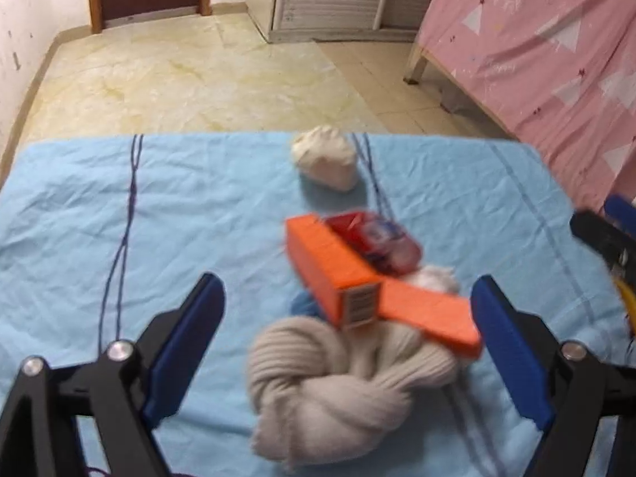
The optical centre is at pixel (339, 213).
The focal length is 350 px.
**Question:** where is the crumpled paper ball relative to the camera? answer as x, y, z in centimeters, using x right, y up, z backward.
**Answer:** (-1.7, 2.1, -25.5)

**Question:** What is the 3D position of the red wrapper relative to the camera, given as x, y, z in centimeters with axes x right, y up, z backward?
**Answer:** (1.8, -2.9, -20.6)

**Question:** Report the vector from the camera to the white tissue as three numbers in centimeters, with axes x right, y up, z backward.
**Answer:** (5.9, -5.7, -21.7)

